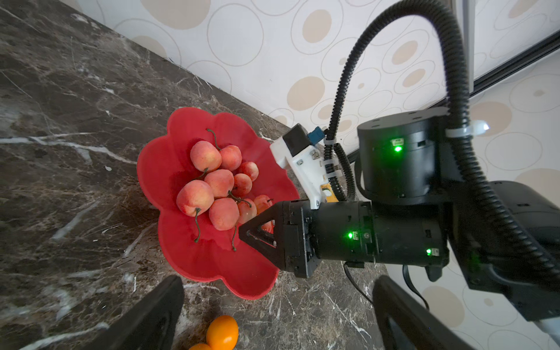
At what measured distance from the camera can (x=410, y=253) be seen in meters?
0.160

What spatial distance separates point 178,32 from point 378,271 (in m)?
0.749

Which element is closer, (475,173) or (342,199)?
(475,173)

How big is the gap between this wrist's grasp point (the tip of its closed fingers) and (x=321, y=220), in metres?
0.111

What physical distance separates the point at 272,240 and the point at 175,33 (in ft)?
1.184

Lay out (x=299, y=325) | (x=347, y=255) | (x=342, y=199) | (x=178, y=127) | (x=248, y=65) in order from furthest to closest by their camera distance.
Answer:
(x=248, y=65) > (x=299, y=325) > (x=178, y=127) > (x=342, y=199) > (x=347, y=255)

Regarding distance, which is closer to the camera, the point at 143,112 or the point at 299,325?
the point at 143,112

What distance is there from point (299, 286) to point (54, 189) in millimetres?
342

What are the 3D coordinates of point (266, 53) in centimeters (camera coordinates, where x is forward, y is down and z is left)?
(41.0, -23.7, 2.3)

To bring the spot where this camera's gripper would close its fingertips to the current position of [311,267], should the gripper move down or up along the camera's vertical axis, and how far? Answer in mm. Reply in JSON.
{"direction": "down", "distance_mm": 31}

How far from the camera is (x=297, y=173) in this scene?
0.220m

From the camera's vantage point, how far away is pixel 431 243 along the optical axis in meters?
0.155

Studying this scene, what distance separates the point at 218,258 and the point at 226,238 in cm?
4.2

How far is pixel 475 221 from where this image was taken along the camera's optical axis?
133 millimetres

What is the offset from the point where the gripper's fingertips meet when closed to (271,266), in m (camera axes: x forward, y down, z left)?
(0.172, 0.067, 0.008)

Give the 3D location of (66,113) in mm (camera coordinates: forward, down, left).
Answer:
(211, -61, 227)

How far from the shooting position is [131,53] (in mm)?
302

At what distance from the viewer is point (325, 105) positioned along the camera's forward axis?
578mm

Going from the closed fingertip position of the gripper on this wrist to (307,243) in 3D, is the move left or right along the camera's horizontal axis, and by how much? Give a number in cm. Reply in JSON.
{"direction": "right", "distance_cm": 2.8}

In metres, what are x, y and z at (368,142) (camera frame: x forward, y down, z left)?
(0.154, -0.024, -0.071)

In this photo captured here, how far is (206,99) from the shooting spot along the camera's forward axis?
377 millimetres

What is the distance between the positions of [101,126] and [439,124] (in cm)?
33.1

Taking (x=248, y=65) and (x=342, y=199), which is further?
(x=248, y=65)

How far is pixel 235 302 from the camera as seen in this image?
0.254 meters

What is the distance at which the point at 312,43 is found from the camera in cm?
41.7

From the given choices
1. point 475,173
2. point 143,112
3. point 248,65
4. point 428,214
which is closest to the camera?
point 475,173

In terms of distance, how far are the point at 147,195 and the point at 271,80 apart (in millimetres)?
377
